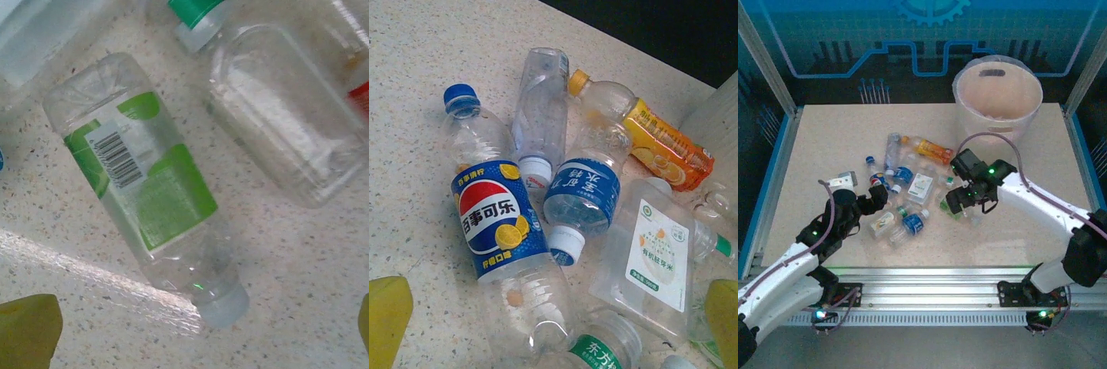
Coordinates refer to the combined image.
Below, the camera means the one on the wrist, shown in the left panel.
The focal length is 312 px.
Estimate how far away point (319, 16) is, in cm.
17.0
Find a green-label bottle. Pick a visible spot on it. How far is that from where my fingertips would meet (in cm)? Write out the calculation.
Where the fingertips would meet: pixel (209, 309), depth ≈ 9.3 cm
Green-label bottle: pixel (152, 182), depth ≈ 15.6 cm
Ahead = object depth − fingertip depth = 15.6 − 9.3 = 6.3 cm
Right of the fingertips ≈ -2.8 cm
Down from the fingertips ≈ -4.0 cm
Distance = √(ahead² + right² + down²) = √(6.3² + (-2.8)² + (-4.0)²) = 8.0 cm
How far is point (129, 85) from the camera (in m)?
0.155
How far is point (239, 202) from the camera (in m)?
0.218
